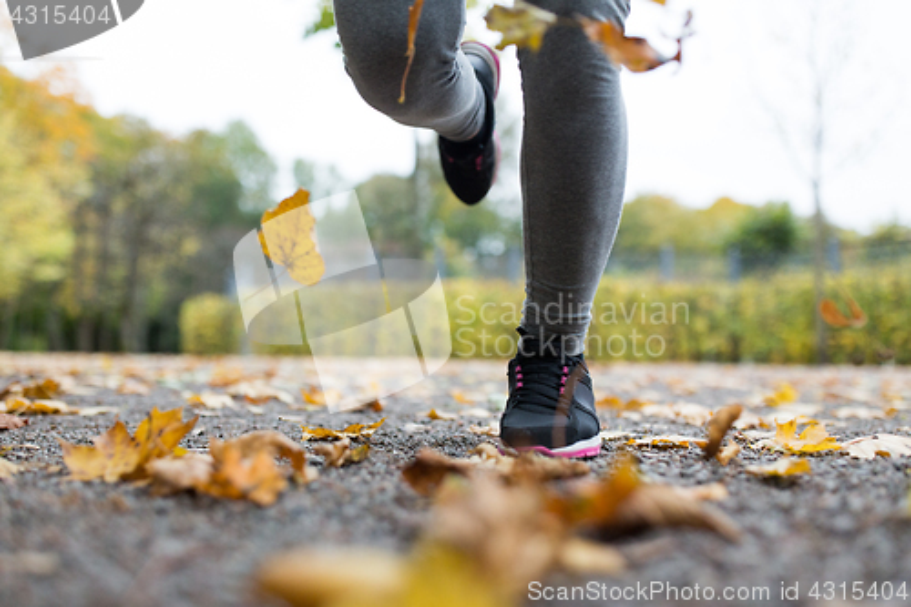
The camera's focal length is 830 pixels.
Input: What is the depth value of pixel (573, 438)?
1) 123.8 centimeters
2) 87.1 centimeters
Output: 2
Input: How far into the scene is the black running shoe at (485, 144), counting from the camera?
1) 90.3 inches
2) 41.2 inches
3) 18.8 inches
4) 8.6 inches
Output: 2
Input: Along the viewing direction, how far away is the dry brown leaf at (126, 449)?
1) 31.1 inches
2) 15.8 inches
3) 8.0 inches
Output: 1
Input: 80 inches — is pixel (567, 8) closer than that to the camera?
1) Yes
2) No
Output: 1
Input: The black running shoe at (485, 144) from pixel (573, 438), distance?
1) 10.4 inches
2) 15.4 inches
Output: 2
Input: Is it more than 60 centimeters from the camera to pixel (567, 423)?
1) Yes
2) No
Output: 1
